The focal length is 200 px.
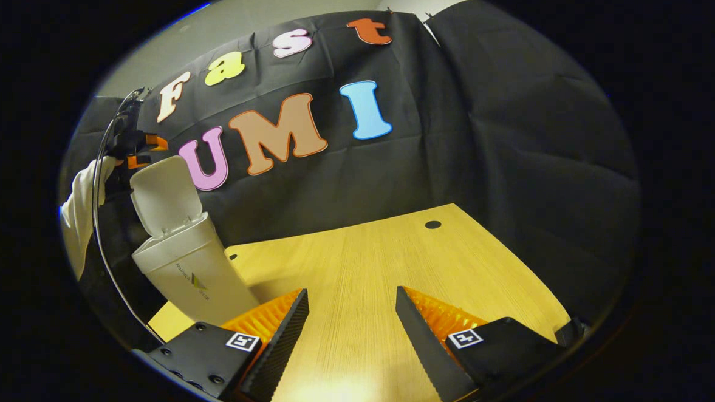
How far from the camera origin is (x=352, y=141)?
2.386 feet

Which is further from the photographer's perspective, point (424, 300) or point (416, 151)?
point (416, 151)

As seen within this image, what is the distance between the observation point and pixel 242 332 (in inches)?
2.71

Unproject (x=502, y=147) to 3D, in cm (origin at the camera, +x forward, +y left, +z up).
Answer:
(65.9, -61.6, 27.8)

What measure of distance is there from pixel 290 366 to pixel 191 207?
0.45m

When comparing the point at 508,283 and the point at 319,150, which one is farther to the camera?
the point at 319,150

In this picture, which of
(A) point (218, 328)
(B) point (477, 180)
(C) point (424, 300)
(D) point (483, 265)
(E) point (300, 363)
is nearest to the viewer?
(A) point (218, 328)

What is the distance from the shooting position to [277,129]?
68.4cm

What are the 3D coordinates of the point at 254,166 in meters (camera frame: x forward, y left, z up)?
(0.717, 0.408, 0.171)

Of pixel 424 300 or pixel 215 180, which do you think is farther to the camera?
pixel 215 180

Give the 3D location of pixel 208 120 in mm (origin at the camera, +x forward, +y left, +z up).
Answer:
(640, 655, 442)

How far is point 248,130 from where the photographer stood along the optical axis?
2.203 ft

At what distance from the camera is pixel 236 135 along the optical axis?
67.5cm

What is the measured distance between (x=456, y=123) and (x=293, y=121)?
2.171ft

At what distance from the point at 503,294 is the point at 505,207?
624mm

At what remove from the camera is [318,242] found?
2.239ft

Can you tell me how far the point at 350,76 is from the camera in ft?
2.17

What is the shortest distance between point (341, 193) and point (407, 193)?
0.872 ft

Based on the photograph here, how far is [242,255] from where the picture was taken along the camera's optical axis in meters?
0.69

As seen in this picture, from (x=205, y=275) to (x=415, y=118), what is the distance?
0.86m

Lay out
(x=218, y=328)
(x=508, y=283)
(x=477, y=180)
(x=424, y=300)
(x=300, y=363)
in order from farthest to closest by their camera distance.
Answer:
(x=477, y=180) → (x=508, y=283) → (x=300, y=363) → (x=424, y=300) → (x=218, y=328)

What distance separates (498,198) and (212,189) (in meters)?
1.30

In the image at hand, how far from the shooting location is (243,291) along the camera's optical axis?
0.32 meters
